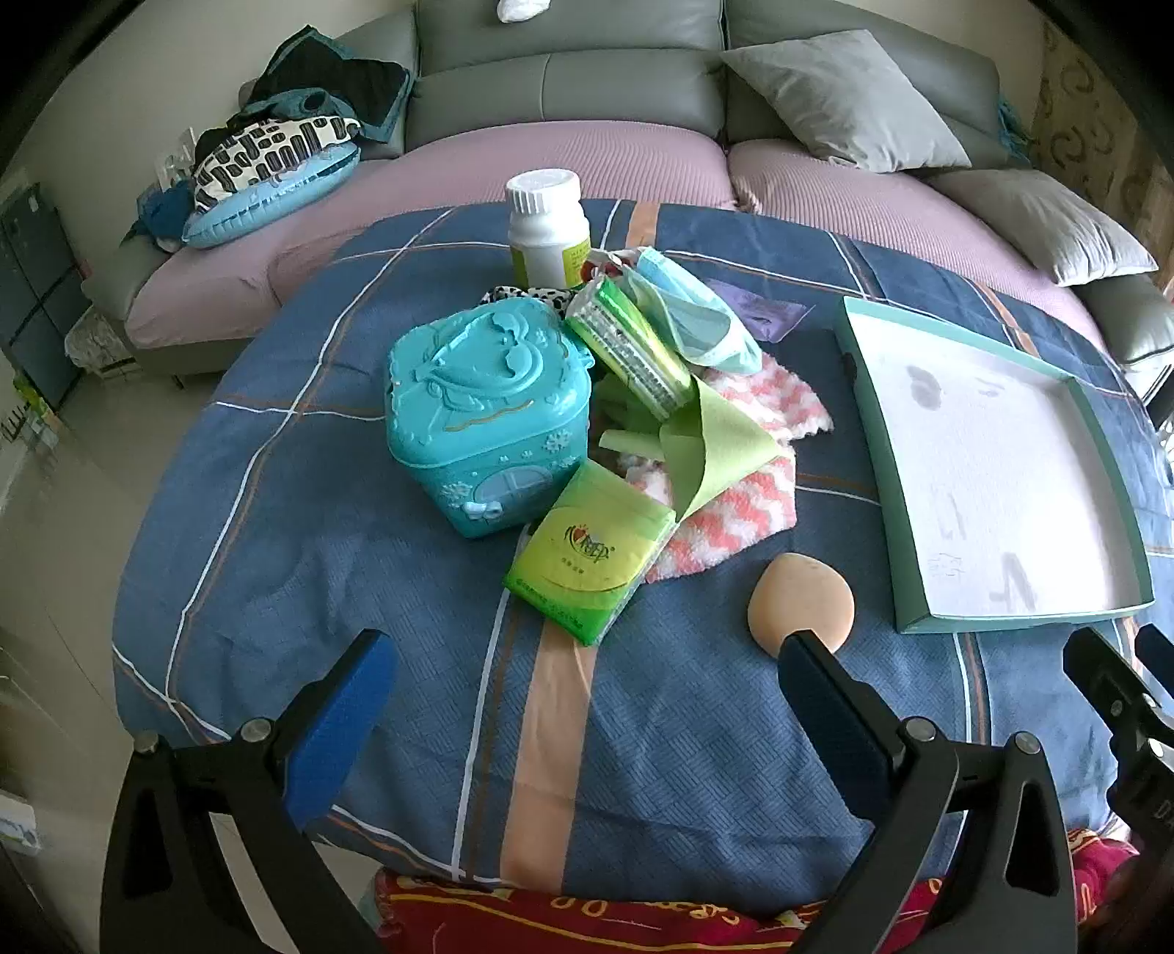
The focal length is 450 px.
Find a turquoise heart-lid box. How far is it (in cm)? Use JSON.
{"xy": [484, 406], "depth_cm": 15.5}
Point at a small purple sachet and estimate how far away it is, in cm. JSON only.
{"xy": [759, 311], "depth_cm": 26.2}
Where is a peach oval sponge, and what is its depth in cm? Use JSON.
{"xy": [799, 602], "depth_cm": 17.1}
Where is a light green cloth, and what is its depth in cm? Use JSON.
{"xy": [722, 451], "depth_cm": 14.9}
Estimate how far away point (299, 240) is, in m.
0.555
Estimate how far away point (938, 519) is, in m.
0.199
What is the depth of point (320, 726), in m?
0.067
